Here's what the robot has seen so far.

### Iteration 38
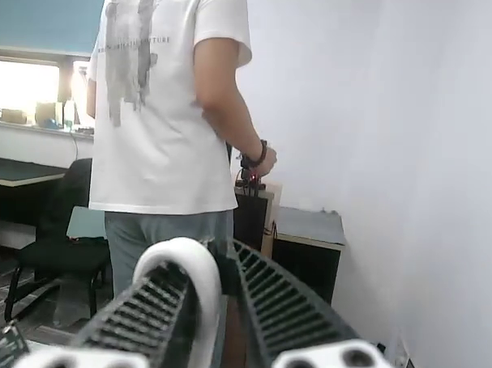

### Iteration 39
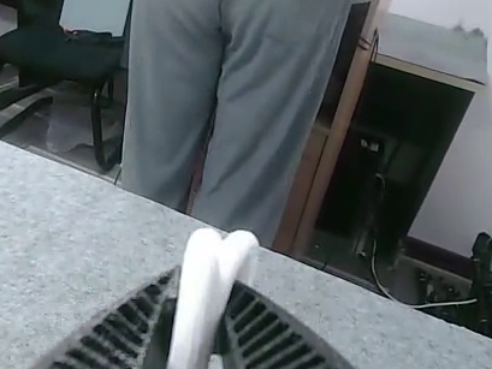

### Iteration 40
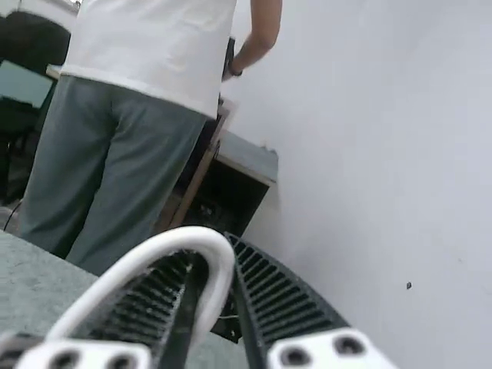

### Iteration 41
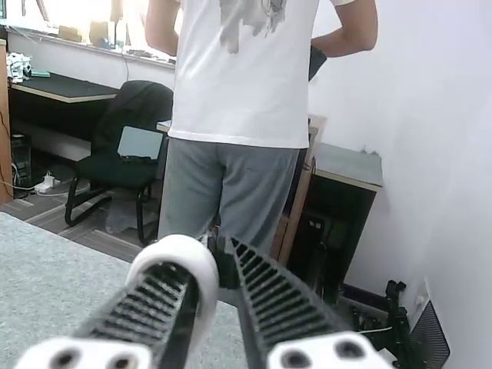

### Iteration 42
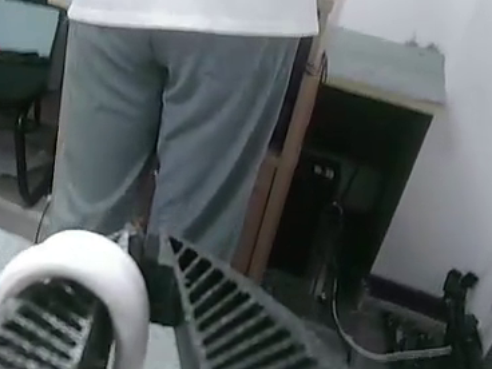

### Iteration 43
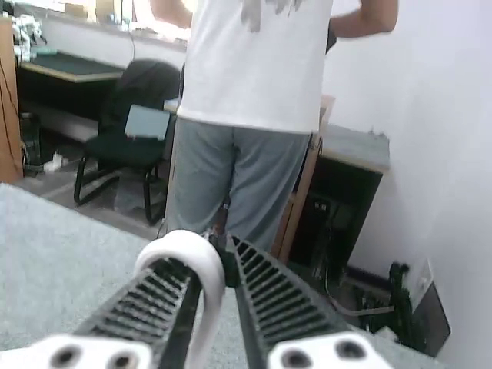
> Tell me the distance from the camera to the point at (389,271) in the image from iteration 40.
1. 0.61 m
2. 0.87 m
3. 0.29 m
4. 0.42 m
2
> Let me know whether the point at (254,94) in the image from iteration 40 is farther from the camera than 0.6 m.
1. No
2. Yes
2
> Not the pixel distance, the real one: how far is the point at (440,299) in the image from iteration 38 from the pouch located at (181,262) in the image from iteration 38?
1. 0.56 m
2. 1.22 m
2
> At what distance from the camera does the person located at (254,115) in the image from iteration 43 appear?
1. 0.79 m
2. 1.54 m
1
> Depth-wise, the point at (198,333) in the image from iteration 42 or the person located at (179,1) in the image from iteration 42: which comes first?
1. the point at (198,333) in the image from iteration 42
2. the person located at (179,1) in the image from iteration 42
1
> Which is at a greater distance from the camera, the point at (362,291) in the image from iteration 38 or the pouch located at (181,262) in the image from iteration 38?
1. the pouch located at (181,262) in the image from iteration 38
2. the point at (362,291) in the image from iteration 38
2
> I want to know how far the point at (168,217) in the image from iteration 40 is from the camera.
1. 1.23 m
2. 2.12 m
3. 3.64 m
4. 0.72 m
1
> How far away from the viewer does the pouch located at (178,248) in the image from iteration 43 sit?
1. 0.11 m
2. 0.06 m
1
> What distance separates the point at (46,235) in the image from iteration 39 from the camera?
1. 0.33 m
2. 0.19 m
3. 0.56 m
3
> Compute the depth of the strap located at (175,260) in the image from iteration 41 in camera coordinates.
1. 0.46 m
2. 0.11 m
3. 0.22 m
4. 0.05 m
2
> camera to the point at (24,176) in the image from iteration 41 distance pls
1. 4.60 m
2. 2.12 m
2
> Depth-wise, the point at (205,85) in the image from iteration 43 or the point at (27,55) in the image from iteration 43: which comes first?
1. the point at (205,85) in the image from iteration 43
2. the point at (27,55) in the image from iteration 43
1
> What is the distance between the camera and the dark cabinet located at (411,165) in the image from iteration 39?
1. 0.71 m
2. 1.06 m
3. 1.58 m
3
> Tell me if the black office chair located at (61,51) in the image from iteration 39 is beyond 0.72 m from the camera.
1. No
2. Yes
2
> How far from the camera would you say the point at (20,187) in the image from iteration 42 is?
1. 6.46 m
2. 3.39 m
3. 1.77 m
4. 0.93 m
3
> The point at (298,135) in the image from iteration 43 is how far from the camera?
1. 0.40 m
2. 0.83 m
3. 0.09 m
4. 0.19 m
2
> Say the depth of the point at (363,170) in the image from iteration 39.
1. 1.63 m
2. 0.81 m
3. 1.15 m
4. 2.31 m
1
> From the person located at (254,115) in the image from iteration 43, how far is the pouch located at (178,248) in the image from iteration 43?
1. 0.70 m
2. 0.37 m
1
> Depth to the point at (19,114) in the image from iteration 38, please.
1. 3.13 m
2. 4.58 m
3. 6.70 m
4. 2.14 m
4
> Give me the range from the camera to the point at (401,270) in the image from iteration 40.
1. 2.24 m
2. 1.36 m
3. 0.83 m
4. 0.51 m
3
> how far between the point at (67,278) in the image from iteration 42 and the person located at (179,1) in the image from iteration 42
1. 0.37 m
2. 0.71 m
2
